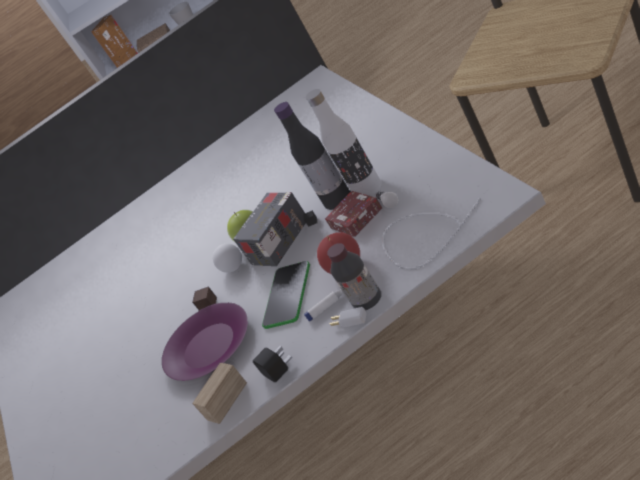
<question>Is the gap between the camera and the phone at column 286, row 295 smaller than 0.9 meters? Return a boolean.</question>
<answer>False</answer>
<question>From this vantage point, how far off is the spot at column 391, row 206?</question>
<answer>Roughly 1.60 meters from the viewpoint.</answer>
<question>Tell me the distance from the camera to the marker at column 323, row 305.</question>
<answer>1.48 meters, roughly.</answer>
